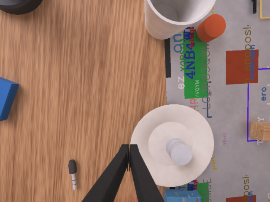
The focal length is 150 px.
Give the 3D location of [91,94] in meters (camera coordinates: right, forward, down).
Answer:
(-0.071, 0.249, -0.011)

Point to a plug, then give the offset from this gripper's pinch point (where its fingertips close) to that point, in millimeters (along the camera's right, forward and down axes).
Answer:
(73, 171), offset (-94, 83, 61)

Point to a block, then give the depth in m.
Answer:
(260, 130), 0.251 m

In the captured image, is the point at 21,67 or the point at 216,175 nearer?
the point at 21,67

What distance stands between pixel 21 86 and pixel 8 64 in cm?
3.8

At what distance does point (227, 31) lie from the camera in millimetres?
254

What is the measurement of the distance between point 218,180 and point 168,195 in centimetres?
10.0

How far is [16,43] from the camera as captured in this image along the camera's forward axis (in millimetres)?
235

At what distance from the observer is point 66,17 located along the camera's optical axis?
0.236m

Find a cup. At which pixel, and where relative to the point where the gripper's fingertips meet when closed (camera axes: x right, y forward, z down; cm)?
[173, 13], offset (6.7, 7.9, -19.4)

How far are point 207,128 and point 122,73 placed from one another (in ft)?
0.550

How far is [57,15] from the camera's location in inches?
9.26

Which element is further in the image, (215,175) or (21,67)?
(215,175)

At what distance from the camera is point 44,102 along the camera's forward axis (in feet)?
0.804

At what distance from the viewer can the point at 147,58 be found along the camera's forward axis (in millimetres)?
250

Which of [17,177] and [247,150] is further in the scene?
[247,150]

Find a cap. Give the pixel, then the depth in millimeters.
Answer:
[211, 27], 228 millimeters

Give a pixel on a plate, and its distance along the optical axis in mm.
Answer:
(167,129), 258 mm

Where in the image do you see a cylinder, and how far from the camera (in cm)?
[178, 151], 23.0 cm

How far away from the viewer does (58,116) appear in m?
0.249

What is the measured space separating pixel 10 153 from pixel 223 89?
1.221 feet

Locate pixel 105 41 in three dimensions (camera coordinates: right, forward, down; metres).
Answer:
(-0.048, 0.243, -0.096)

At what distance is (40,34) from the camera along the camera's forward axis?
23.6cm
